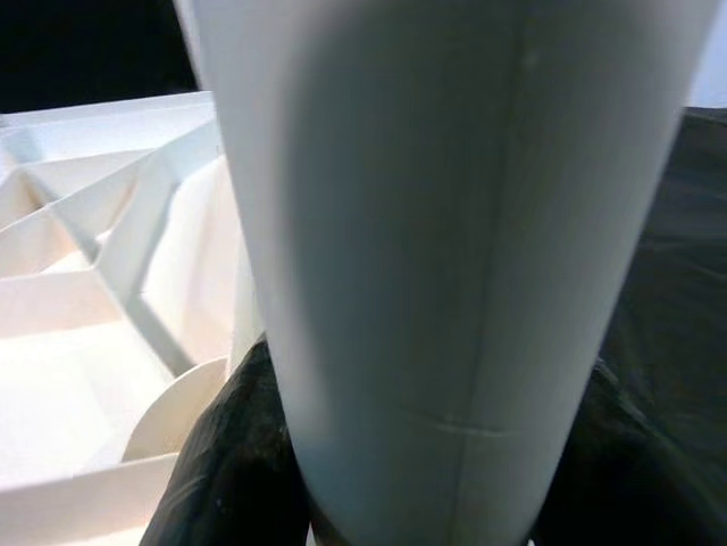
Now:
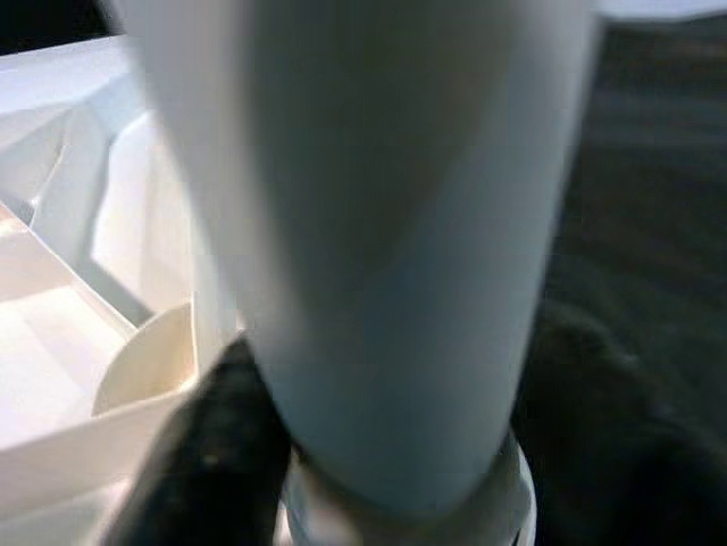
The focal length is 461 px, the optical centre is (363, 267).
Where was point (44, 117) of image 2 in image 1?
[122, 161]
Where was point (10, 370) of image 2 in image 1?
[52, 401]
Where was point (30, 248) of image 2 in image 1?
[89, 283]
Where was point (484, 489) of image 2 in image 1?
out of view
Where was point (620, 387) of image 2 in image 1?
moved
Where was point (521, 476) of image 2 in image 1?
out of view
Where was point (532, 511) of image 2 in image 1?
out of view
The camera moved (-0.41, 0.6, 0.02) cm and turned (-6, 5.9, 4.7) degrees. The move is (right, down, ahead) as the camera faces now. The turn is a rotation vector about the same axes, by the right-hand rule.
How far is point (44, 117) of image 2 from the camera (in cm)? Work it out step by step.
In image 1: (122, 161)
Lens distortion: small
Corrected for the turn = (122, 161) rotated by (6, -5.9, -4.7) degrees = (39, 124)
Shift in y = 124 - 117 = 7 px, too small to triangulate
Depth: about 34.0 cm
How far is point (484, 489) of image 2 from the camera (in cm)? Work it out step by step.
In image 1: out of view, so can't triangulate
Depth: about 6.5 cm
